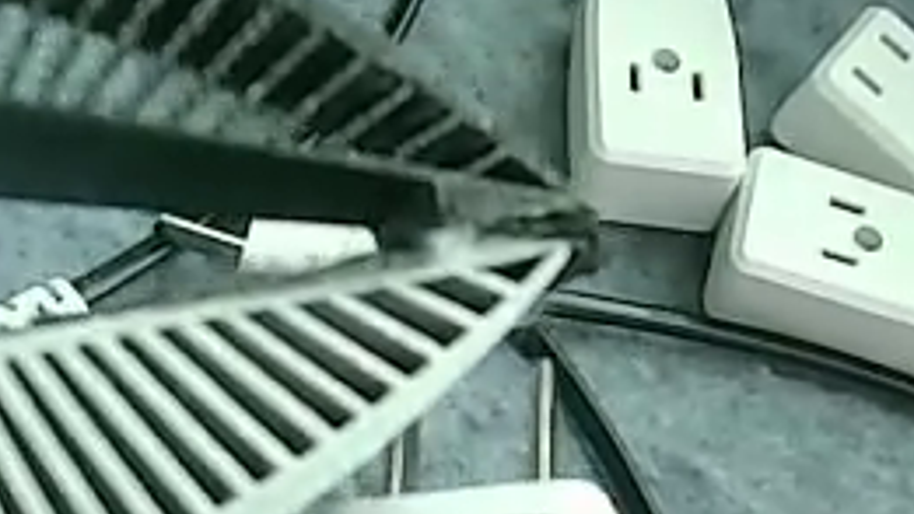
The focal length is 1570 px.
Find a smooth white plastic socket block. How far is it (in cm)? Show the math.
Position in the image: (660, 127)
Edges: (569, 92), (740, 92)
Size in the image = 740 - 569 = 171 px
Actual size ≈ 3.2 cm
Distance from the camera = focal length × actual size / size in the image = 1570 × 3.2 / 171 = 29.4 cm
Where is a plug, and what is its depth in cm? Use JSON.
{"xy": [884, 110], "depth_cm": 29.6}
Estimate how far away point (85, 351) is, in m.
0.108
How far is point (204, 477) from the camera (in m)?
0.111
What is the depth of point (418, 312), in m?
0.122
